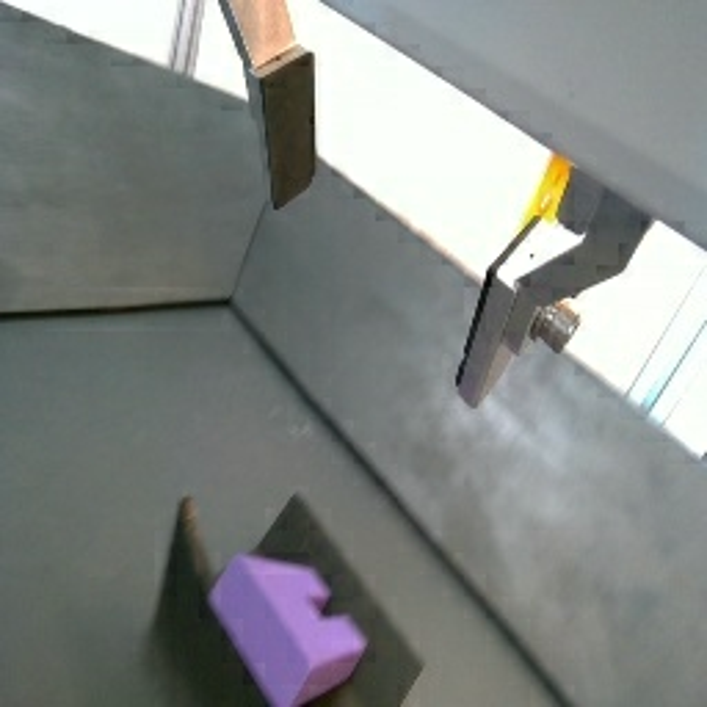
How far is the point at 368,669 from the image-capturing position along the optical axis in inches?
10.34

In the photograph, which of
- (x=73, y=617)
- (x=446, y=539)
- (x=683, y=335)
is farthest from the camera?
(x=683, y=335)

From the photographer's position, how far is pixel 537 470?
15.52 inches

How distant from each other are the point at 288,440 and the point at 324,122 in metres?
0.44

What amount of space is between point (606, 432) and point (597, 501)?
52 mm

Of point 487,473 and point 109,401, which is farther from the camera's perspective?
point 487,473

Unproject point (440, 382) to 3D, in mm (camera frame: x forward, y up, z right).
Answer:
(443, -20, 98)

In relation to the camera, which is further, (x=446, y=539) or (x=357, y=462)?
(x=357, y=462)

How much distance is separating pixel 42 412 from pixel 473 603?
1.178 feet

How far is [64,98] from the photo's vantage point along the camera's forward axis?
1.326 ft

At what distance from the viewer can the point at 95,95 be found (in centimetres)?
42.5

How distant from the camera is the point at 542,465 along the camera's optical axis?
0.40m

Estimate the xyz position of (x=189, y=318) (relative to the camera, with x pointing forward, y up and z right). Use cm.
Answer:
(48.3, 3.1, -17.4)

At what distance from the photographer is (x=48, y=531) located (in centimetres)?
25.8

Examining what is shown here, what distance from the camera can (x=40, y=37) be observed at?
1.285 feet

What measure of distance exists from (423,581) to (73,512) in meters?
0.26

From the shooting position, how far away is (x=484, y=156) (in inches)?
21.52

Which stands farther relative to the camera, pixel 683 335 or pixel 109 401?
pixel 683 335

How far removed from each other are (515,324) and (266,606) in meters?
0.14

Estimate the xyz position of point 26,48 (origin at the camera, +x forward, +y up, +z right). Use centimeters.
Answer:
(38.2, 20.6, -28.4)

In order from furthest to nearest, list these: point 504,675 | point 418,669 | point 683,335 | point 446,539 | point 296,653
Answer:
point 683,335
point 446,539
point 504,675
point 418,669
point 296,653

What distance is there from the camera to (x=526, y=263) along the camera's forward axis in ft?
0.33

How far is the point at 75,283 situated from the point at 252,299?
189mm
